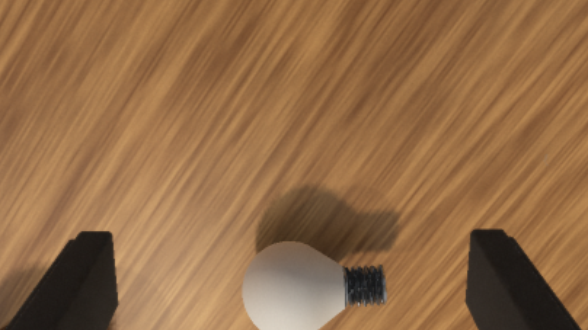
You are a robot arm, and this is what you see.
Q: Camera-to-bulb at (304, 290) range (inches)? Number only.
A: 7.4
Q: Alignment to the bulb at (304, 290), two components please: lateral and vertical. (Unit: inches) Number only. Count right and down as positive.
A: +0.2, +1.6
